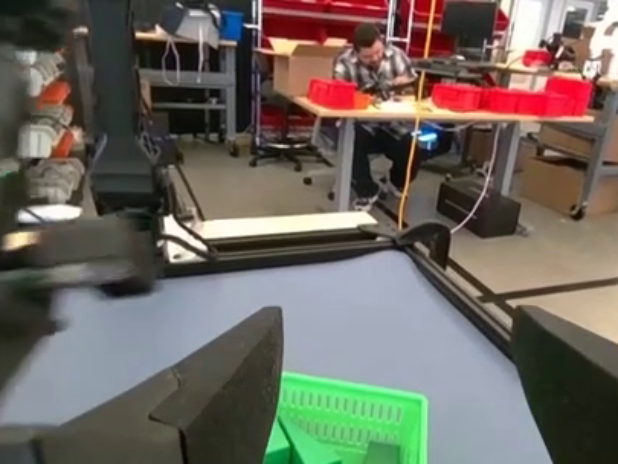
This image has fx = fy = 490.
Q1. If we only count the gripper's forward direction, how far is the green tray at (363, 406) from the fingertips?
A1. about 21.5 cm

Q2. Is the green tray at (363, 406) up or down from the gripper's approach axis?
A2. down

